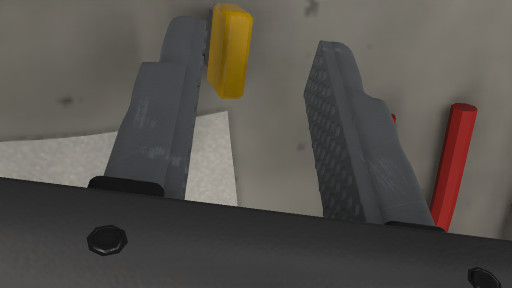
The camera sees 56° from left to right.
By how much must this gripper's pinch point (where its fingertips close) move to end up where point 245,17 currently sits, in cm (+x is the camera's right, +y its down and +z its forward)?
(-0.4, -1.3, 0.3)

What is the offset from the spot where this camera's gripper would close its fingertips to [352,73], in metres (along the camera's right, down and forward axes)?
(0.026, 0.007, -0.018)

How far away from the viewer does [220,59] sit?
6.28 inches

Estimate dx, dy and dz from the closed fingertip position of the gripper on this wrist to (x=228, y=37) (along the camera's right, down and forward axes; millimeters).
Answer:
(-9, -7, 4)

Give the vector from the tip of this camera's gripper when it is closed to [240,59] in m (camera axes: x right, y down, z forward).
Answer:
(-0.006, -0.001, 0.008)

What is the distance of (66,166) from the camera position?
0.191 m

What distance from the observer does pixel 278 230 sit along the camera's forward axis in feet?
0.217

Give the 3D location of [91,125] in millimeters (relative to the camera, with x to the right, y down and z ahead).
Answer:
(-64, -7, 188)

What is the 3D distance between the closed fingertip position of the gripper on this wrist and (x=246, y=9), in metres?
0.045

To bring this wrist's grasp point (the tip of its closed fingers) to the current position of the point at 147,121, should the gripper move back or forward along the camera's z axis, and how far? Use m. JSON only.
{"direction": "back", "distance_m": 0.052}

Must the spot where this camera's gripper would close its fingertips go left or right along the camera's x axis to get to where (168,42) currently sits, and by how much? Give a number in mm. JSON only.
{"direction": "left", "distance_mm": 23}

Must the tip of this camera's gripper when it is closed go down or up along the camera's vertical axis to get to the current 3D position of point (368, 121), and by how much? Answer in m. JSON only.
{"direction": "down", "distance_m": 0.021}

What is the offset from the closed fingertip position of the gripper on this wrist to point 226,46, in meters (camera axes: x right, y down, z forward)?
(-0.010, -0.005, 0.006)

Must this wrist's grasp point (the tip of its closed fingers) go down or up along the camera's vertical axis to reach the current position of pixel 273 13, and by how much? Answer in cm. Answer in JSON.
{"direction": "up", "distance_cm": 2.5}

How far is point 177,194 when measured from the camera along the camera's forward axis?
3.37 inches

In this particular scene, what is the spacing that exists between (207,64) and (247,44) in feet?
0.101

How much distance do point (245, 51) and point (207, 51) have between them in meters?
0.031

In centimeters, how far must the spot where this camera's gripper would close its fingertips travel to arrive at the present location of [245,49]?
0.9

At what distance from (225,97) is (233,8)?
0.096 ft

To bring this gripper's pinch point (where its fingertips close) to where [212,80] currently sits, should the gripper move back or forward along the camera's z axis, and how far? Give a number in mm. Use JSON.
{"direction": "forward", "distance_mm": 20}
